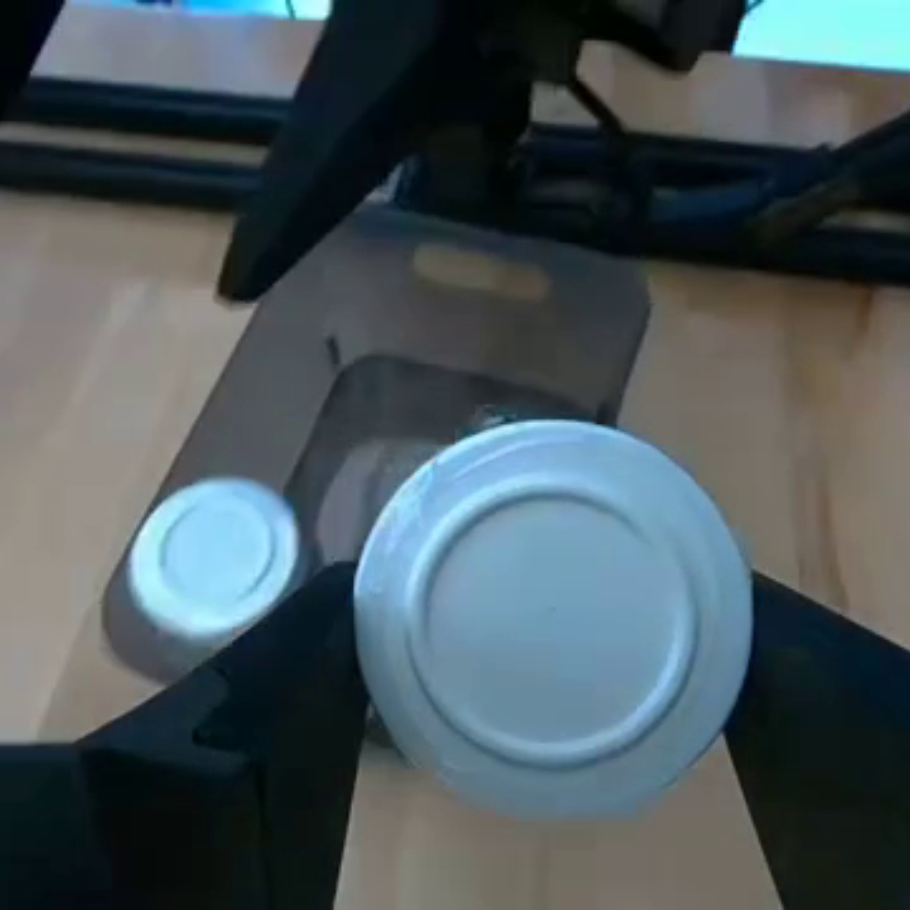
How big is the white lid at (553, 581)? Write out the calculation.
Physical size: about 4.3 cm
Edges: (553, 420), (553, 817)
Apparent size = 817 - 420 = 397 px
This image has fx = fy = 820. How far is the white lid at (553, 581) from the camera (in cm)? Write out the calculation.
Depth = focal length * physical size / apparent size = 820 * 4.3 / 397 = 8.9 cm
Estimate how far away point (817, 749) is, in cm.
7.7
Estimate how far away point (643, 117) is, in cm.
47.4
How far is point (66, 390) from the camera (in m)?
0.38
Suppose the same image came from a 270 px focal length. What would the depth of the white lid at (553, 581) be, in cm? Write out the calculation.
Depth = focal length * physical size / apparent size = 270 * 4.3 / 397 = 2.9 cm
